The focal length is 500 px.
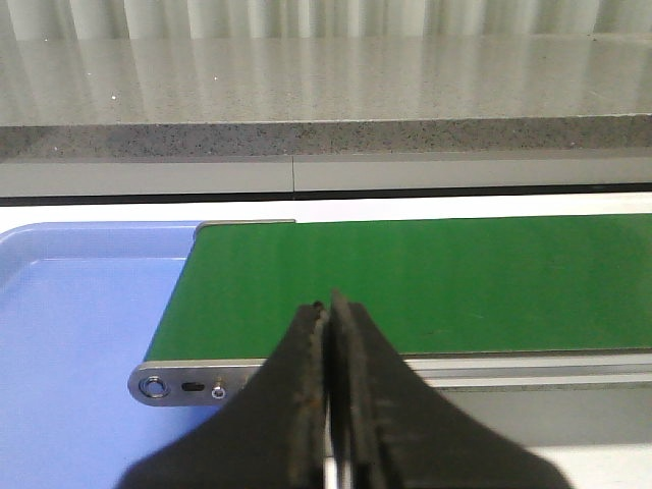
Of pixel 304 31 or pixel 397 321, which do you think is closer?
pixel 397 321

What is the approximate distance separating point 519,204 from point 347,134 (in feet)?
0.683

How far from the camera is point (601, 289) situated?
12.28 inches

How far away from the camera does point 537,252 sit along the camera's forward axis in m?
0.350

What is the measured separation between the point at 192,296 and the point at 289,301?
0.062 metres

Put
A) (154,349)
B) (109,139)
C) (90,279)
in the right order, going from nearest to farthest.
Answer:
(154,349) → (90,279) → (109,139)

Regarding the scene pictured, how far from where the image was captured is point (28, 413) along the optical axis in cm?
31.8

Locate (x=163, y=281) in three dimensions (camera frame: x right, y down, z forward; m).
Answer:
(-0.143, 0.050, 0.440)

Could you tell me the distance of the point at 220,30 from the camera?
100.3 centimetres

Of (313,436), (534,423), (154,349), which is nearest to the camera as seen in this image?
(313,436)

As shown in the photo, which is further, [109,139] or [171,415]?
[109,139]

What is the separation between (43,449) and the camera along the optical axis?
29.7cm

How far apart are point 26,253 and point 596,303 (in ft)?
1.520

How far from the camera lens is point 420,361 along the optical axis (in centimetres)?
26.6

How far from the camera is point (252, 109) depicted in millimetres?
580

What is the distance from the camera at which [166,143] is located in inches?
21.57

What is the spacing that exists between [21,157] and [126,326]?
0.288m

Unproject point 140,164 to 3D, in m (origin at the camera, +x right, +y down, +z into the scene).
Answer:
(-0.210, -0.067, 0.567)

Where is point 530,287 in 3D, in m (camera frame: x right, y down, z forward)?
(0.127, 0.040, 0.315)

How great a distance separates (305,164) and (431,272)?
0.277m

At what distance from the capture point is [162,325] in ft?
0.950

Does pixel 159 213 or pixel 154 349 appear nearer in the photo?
pixel 154 349

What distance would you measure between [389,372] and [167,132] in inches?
20.10
